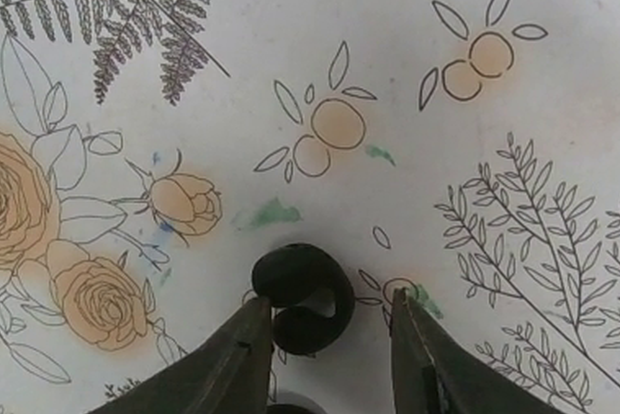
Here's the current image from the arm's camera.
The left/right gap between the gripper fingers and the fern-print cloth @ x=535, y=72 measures 43 millimetres to the right.
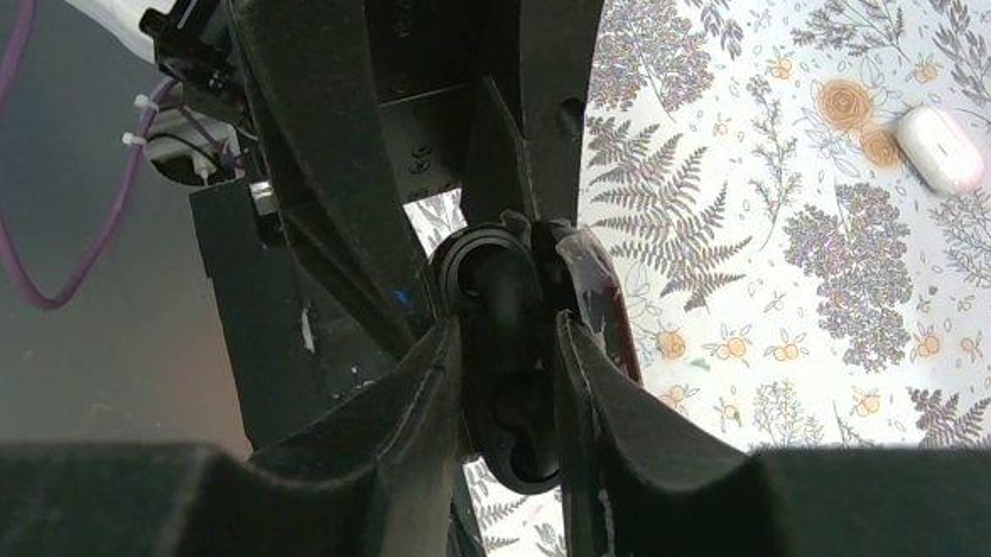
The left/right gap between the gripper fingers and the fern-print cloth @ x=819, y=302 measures 209 millimetres to the right.
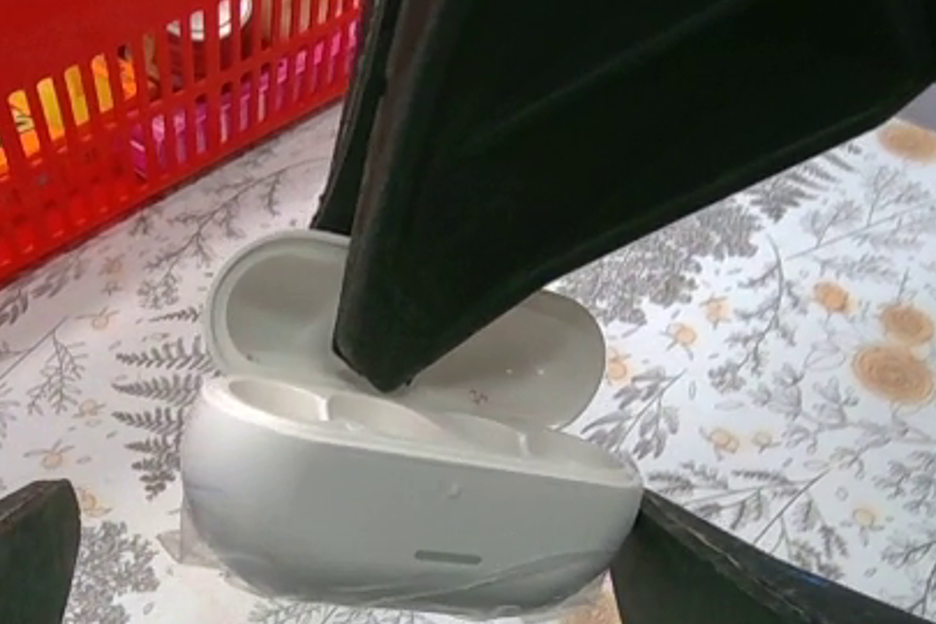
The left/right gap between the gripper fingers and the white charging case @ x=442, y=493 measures 13 millimetres to the right.
